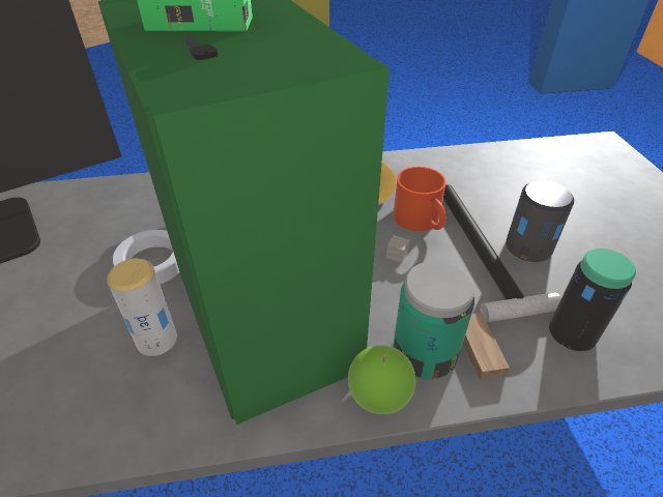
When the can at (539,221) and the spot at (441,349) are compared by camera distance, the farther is the can at (539,221).
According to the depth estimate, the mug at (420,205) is 78.7 cm from the camera.
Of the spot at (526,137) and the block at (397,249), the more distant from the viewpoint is the spot at (526,137).
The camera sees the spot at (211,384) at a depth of 60.6 cm.
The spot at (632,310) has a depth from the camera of 69.5 cm.
